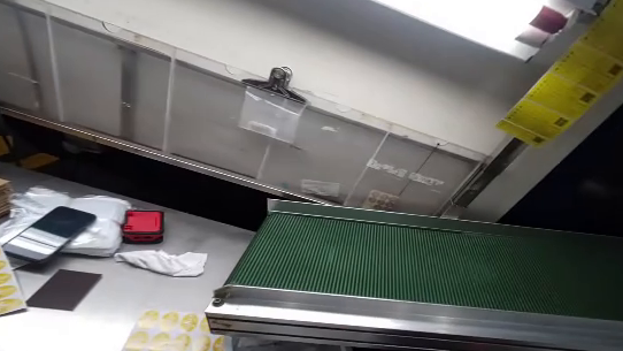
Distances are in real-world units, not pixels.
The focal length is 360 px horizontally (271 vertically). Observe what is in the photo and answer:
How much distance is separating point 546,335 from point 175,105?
892mm

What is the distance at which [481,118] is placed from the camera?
2.306ft

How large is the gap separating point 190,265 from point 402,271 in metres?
0.473

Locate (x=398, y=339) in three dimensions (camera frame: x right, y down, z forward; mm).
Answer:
(141, 354, 524)

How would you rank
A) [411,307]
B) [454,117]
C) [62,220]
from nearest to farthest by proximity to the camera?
1. [411,307]
2. [454,117]
3. [62,220]

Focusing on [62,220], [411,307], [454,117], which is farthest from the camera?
[62,220]

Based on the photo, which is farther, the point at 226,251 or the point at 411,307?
the point at 226,251

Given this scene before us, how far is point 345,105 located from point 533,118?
0.346 m

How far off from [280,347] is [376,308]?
24.6 centimetres

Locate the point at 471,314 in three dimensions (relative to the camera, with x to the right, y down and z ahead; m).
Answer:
(0.248, 0.284, 0.488)

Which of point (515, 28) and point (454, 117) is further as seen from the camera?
point (454, 117)

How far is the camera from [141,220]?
2.863 ft

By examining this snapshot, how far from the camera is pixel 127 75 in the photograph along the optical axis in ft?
2.674

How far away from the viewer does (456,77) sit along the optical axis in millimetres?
690

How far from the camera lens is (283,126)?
0.784 meters

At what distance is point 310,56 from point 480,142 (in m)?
0.398

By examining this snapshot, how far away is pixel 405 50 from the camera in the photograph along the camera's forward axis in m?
0.689

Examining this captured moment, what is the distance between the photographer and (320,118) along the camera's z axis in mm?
758

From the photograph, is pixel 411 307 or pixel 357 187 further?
pixel 357 187

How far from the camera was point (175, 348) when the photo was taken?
0.624 meters

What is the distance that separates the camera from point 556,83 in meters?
0.493

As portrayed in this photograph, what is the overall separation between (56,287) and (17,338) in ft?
0.404

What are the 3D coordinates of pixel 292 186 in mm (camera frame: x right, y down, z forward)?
(-41, 37, 881)
